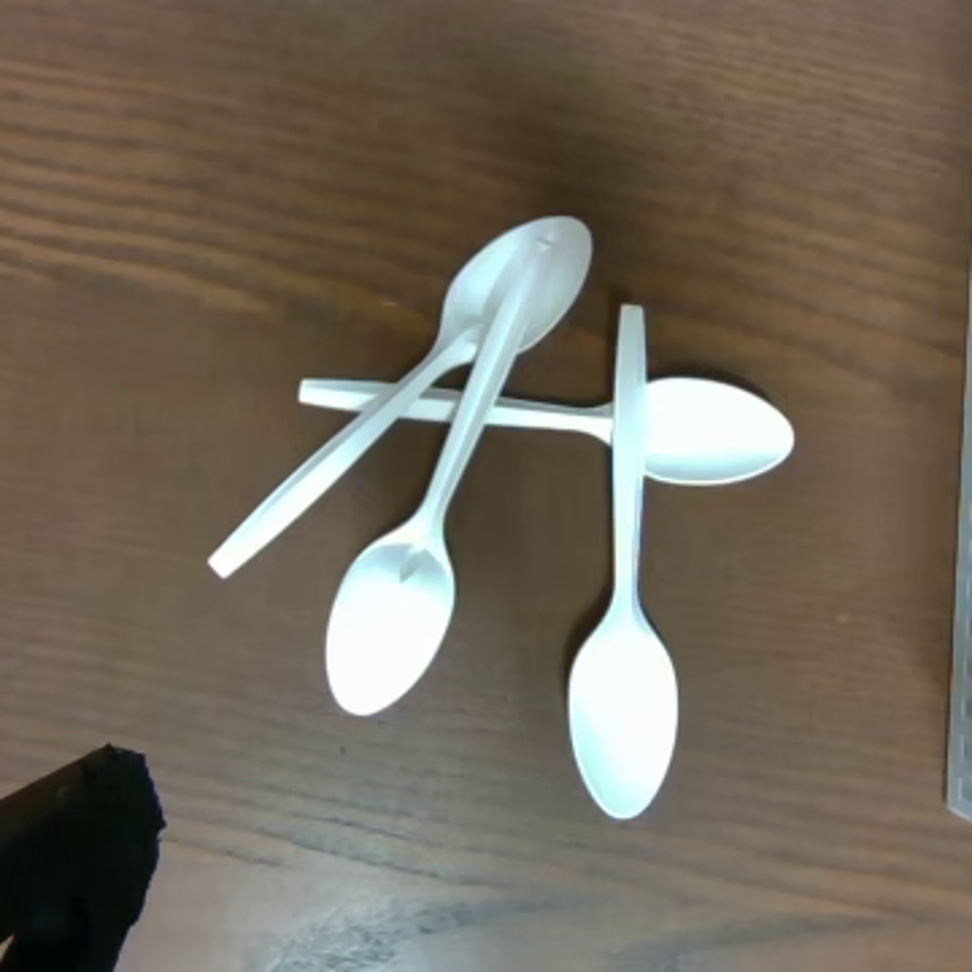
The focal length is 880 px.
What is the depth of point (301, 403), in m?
0.300
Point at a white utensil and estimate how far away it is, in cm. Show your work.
Location: (492, 268)
Edges: (229, 574), (579, 225)
Size in the image = √((579 − 229)² + (574 − 225)²) = 494 px
True size ≈ 16.7 cm
Distance from the camera = focal length × true size / size in the image = 880 × 16.7 / 494 = 29.7 cm
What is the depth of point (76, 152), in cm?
30.6
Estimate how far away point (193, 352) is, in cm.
29.9
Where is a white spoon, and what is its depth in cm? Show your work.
Location: (625, 676)
Edges: (622, 311), (622, 816)
Size in the image = 816 − 311 = 505 px
True size ≈ 16.7 cm
Distance from the camera = focal length × true size / size in the image = 880 × 16.7 / 505 = 29.1 cm
